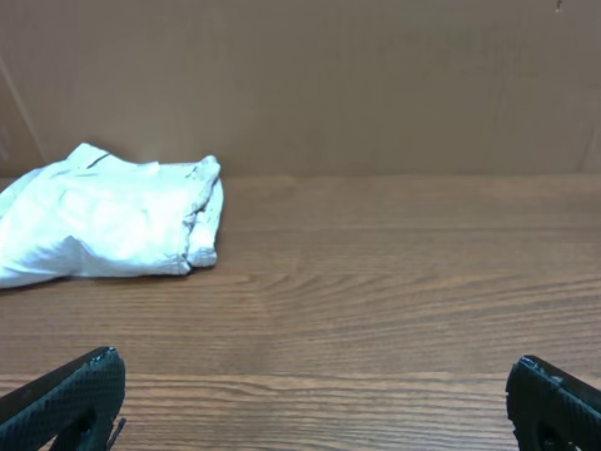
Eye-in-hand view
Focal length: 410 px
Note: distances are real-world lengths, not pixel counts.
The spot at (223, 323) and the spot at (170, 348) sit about 46 mm from each other.
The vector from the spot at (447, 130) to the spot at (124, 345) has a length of 480 mm.
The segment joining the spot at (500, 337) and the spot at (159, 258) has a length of 309 mm.
